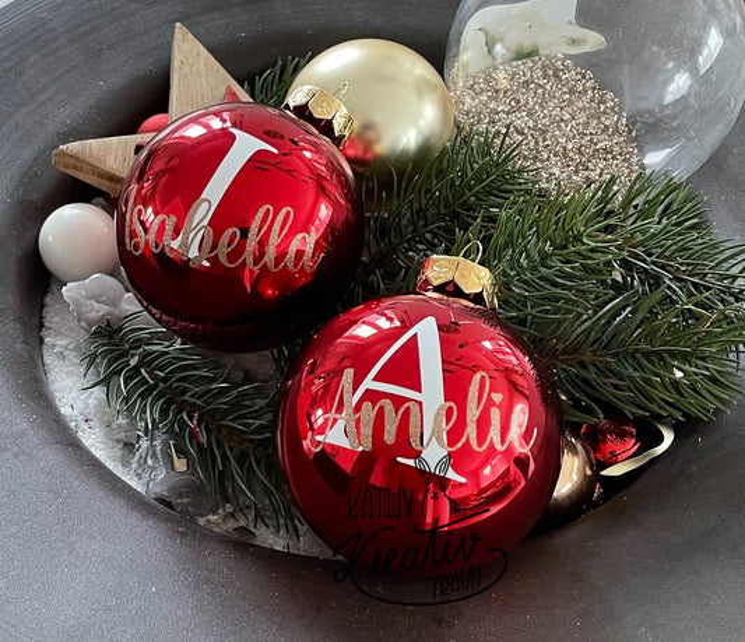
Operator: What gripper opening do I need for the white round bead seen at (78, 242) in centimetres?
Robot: 2.8
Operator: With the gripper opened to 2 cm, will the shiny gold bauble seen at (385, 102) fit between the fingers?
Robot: no
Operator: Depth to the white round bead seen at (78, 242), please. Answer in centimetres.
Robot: 49.6
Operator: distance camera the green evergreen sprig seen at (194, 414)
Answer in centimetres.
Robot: 45.0
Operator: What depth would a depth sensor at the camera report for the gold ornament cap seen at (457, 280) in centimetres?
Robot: 42.1
